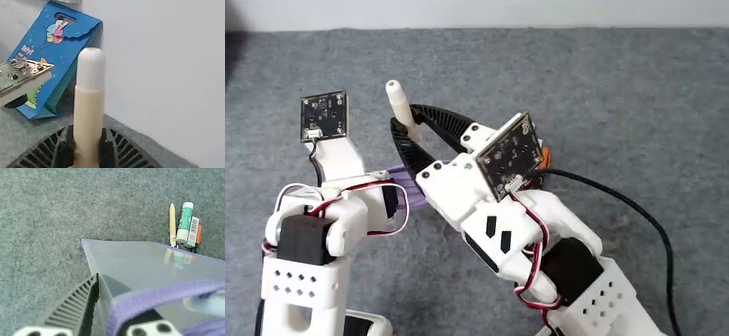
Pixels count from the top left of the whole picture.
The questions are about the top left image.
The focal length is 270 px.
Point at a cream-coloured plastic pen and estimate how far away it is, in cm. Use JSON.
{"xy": [88, 110], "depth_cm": 11.7}
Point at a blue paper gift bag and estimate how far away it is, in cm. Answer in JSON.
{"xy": [54, 57], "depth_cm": 59.7}
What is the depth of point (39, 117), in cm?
57.2
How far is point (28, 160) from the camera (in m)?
0.10
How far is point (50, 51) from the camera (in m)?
0.61
